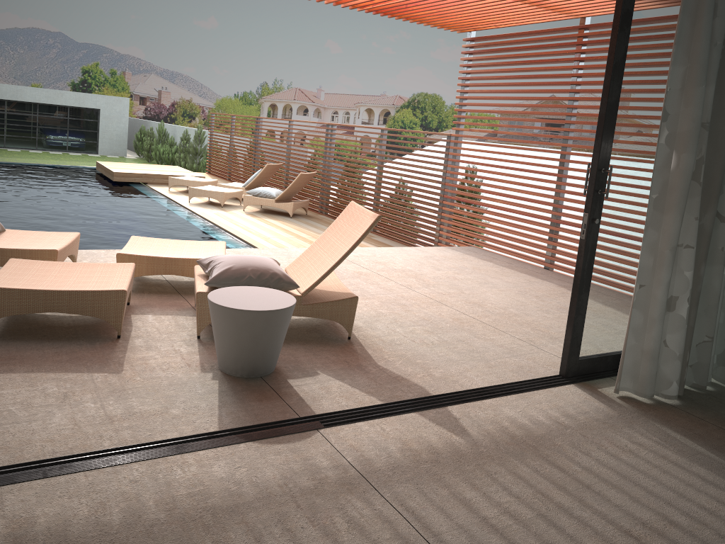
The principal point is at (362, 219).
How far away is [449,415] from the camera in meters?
3.05

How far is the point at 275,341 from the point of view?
3300 mm

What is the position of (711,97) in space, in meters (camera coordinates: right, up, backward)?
(1.86, 0.65, -3.33)

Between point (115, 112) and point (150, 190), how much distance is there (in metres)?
18.5

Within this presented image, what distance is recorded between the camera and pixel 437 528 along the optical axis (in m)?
2.15

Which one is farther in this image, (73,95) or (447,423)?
(73,95)

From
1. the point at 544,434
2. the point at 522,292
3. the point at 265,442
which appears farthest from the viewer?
the point at 522,292

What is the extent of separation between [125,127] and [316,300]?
28.4 m

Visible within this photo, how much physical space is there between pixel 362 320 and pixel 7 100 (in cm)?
2807

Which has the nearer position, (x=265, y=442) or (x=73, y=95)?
(x=265, y=442)

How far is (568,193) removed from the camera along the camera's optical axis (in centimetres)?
691

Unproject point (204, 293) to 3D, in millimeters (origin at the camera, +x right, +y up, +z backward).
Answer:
(-949, -444, -3752)

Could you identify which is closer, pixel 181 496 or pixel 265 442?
pixel 181 496

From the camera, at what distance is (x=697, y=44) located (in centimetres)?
324

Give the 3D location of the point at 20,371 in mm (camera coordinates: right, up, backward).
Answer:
(-1688, -751, -3092)

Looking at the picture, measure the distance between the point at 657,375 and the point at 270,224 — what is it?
7438mm

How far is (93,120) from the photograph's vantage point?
2909 cm

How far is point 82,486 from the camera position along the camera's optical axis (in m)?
2.18

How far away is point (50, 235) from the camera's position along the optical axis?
16.2ft

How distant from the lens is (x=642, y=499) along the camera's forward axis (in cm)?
247

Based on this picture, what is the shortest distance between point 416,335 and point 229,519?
2.37 m

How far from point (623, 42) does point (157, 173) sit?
1214 centimetres

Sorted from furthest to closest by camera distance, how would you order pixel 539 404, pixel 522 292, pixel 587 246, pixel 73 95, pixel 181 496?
pixel 73 95
pixel 522 292
pixel 587 246
pixel 539 404
pixel 181 496
